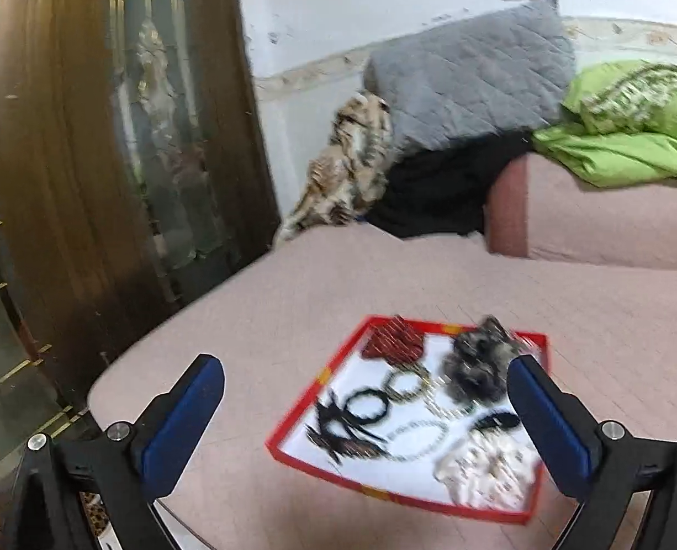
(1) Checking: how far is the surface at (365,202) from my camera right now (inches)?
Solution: 37.7 inches
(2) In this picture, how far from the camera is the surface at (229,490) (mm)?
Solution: 297 millimeters
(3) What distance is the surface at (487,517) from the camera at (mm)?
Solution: 210 millimeters
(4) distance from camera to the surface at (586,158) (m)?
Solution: 0.536 meters
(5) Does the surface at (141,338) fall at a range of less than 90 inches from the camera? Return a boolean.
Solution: true
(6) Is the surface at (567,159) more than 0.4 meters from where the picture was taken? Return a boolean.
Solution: true
